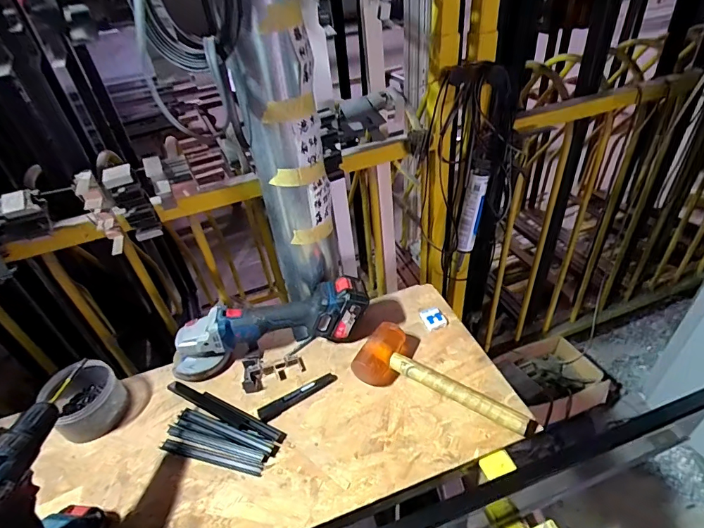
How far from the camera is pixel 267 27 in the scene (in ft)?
1.785

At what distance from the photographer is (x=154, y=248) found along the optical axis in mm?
1622

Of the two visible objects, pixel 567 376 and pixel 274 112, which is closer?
pixel 274 112

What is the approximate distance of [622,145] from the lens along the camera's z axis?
4.008 ft

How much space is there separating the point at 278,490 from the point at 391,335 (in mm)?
300

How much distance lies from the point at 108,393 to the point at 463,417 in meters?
0.597

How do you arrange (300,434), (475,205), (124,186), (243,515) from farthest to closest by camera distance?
(475,205) → (124,186) → (300,434) → (243,515)

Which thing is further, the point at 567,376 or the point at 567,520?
the point at 567,376

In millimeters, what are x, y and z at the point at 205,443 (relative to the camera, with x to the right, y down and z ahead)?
(-240, 295, 675)

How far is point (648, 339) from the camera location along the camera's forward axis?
182.6cm

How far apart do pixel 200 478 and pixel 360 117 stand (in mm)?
717

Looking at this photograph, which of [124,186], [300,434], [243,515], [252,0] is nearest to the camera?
[252,0]

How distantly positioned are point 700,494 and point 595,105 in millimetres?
1311

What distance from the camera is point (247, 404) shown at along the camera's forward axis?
0.727 m

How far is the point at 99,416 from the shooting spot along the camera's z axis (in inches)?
27.78

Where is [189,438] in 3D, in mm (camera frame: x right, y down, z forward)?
(-272, 290, 687)

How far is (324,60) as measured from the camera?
797mm

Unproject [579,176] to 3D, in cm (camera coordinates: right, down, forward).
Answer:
(69.1, -26.7, 125.5)

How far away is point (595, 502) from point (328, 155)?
56.08 inches

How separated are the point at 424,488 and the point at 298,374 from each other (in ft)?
0.950

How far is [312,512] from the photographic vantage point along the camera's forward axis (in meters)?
0.578

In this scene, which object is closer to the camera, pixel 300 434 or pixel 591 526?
pixel 300 434

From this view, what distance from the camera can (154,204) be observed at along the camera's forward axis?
0.794 m
